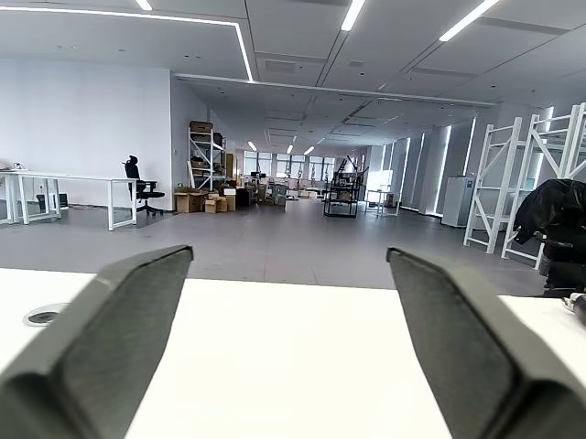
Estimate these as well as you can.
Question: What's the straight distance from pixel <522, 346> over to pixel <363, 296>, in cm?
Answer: Roughly 40.2 centimeters.

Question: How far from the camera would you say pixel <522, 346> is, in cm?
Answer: Looks like 5.1 centimeters.

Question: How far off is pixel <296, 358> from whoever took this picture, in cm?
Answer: It's 28.1 centimeters away.

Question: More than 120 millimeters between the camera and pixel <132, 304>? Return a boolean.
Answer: false

